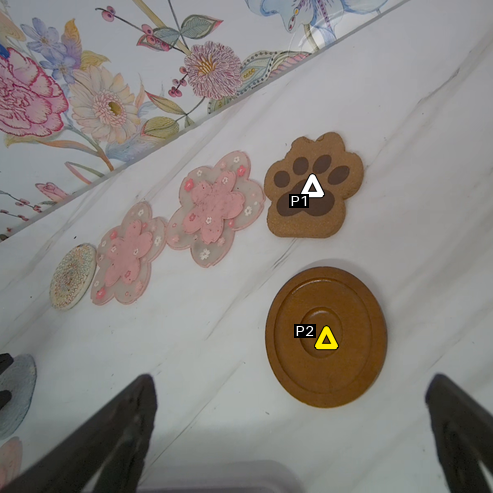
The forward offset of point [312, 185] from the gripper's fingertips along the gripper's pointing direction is 23.2 cm.
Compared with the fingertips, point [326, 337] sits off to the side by 3.6 cm right.
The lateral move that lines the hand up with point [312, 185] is 3.0 cm right.
